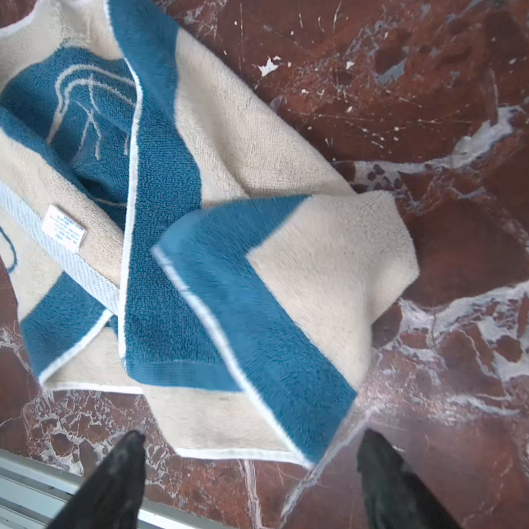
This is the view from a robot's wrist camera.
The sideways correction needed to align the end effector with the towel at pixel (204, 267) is 22 millimeters left.
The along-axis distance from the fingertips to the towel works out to 105 millimeters.
